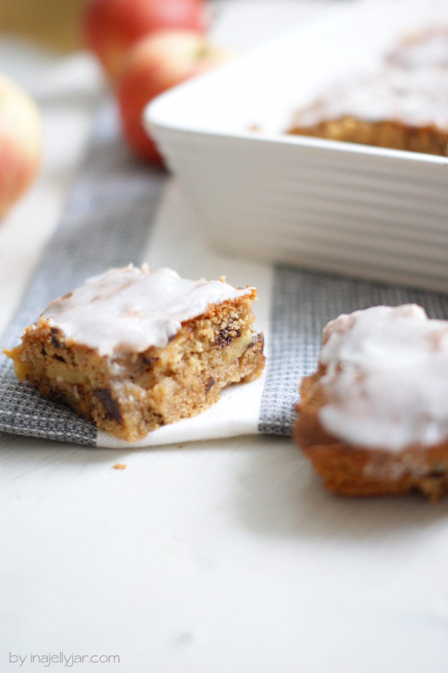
[request] How far off is the blurred apple in background @ (160, 76) from whoever took this picture?
[reply] Approx. 54.8 centimetres.
